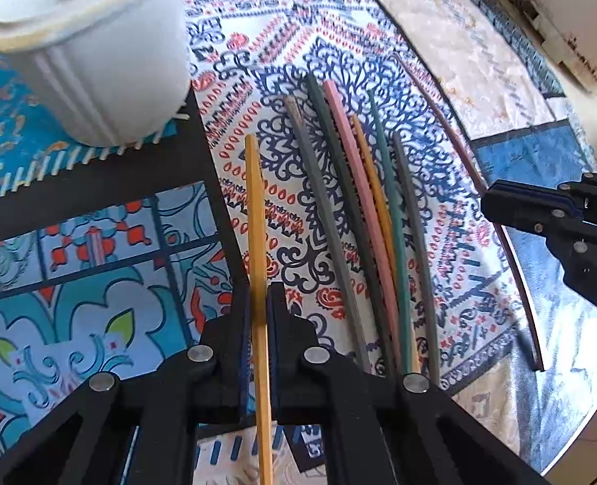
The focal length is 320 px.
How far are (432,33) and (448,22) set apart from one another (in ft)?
0.143

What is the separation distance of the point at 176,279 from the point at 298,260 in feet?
0.190

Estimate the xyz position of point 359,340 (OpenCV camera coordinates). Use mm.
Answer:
(30, 48, 148)

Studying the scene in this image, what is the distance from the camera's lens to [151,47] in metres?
0.098

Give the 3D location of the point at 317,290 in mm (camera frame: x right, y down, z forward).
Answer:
(9, 23, 152)

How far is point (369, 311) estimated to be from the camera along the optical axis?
155mm

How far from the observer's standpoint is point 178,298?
0.137 m

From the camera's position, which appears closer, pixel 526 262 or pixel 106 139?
pixel 106 139

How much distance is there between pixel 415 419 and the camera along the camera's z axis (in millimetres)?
60

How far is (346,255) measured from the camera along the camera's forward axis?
0.519 ft

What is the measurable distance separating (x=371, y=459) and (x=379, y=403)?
2.2cm

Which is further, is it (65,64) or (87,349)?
(87,349)

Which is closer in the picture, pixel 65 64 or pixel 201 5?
pixel 65 64

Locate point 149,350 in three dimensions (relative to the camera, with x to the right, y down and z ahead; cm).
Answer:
(-6.6, 5.1, 12.9)

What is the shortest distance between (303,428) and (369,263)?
0.287ft

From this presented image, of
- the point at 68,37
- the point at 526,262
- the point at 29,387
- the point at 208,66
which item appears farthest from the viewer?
the point at 526,262

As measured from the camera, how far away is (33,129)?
0.133m

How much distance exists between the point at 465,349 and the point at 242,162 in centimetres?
16.5

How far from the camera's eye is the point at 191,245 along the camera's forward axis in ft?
0.469

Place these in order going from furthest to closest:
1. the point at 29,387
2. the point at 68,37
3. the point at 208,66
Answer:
the point at 208,66 > the point at 29,387 > the point at 68,37

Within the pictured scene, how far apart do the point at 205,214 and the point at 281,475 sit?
0.138 metres

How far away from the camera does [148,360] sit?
12.8 centimetres

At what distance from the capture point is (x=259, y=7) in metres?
0.185
